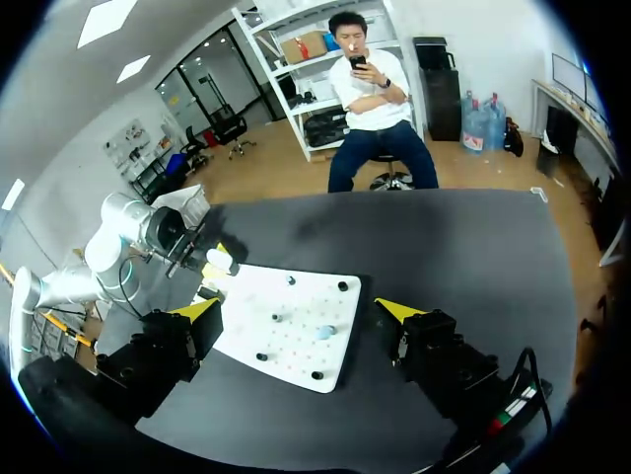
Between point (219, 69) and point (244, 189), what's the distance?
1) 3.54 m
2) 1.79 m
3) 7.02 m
1
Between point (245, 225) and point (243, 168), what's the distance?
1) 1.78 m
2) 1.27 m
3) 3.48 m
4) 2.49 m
4
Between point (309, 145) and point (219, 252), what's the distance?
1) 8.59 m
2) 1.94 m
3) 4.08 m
2
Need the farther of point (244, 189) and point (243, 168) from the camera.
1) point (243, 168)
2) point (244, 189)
1
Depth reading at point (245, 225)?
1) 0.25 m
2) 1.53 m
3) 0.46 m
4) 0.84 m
3
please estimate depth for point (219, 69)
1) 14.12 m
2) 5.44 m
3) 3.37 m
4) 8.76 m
3
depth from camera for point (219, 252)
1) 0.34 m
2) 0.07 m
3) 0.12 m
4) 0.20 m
1
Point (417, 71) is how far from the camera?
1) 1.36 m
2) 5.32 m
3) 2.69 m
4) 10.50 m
1
